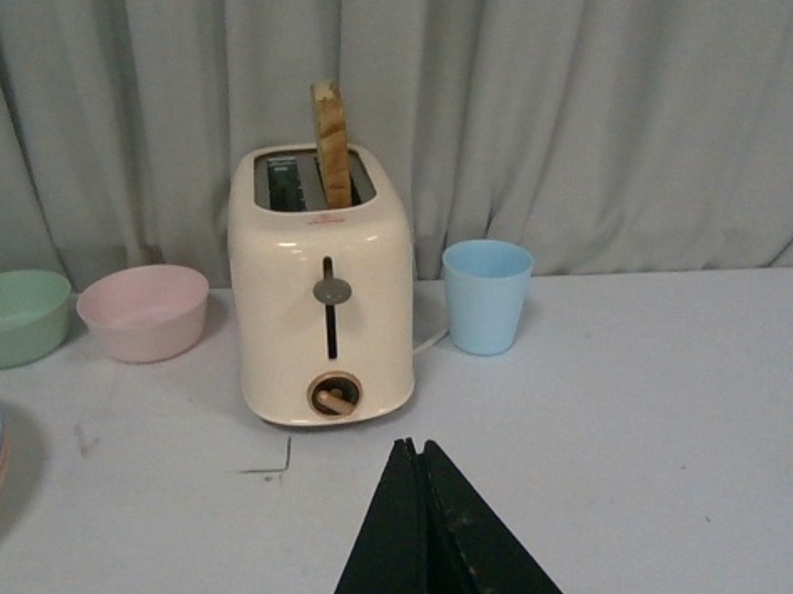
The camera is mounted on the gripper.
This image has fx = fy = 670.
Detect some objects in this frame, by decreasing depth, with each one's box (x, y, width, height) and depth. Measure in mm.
pink bowl: [77, 265, 132, 99]; 653 mm
light blue cup: [442, 239, 92, 116]; 602 mm
bread slice: [311, 82, 41, 127]; 484 mm
cream toaster: [229, 145, 185, 280]; 417 mm

